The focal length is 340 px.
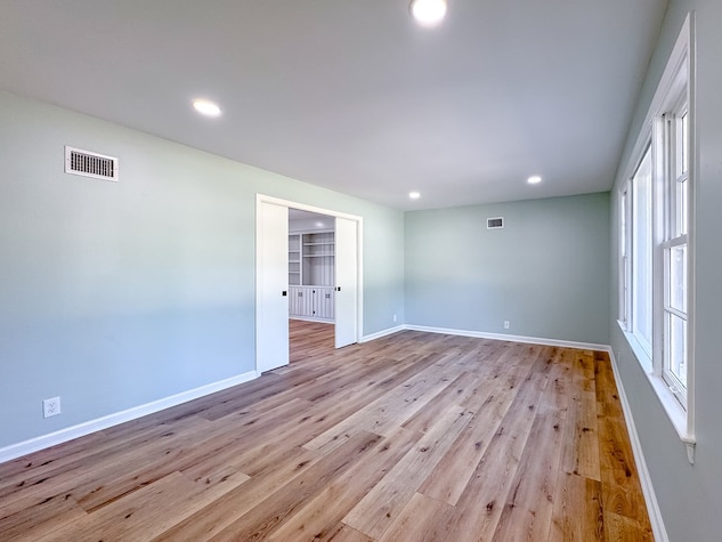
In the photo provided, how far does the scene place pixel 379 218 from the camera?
20.5ft

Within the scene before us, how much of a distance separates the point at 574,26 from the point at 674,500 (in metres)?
2.16

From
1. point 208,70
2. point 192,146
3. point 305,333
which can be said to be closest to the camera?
point 208,70

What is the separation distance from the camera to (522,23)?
1.62m

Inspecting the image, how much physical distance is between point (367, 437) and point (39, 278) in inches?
105

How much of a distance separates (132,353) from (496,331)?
5392 mm

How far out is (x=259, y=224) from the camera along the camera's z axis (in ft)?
13.1

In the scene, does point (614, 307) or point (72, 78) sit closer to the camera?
point (72, 78)

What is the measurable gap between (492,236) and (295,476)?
203 inches

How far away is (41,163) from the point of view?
7.88 ft

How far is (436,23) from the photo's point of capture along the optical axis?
5.30 feet

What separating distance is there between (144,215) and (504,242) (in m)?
5.32

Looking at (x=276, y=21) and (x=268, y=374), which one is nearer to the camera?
(x=276, y=21)

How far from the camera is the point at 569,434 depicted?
8.58 ft

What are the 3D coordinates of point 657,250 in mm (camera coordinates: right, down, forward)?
(1683, -116, 1904)

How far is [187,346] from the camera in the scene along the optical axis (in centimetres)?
329

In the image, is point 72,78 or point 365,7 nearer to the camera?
point 365,7

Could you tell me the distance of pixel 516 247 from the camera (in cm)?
579

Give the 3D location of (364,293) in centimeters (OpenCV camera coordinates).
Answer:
(6, 40, 589)

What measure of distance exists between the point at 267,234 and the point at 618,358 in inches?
169

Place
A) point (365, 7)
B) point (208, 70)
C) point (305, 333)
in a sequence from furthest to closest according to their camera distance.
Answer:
point (305, 333) > point (208, 70) > point (365, 7)

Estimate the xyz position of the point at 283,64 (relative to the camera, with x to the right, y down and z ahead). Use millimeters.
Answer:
(-449, -1199, 1949)

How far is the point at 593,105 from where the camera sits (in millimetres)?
2414
